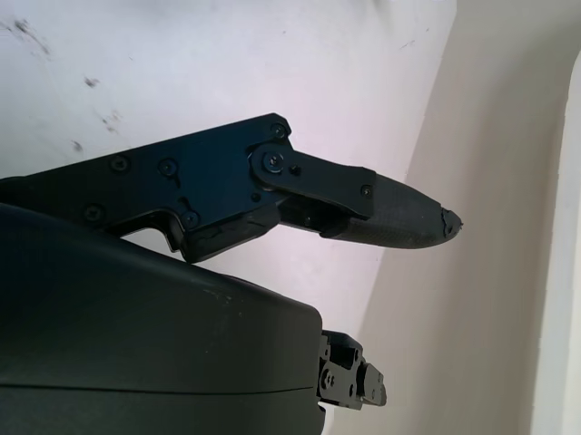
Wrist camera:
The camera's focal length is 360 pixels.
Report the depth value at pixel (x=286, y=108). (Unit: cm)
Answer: Roughly 25.0 centimeters.
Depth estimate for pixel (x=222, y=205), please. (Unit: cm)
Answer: I'd say 7.9 centimeters.
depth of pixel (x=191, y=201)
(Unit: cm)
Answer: Somewhere near 7.7 centimeters.
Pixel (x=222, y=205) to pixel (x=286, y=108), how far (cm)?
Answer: Somewhere around 18.6 centimeters.
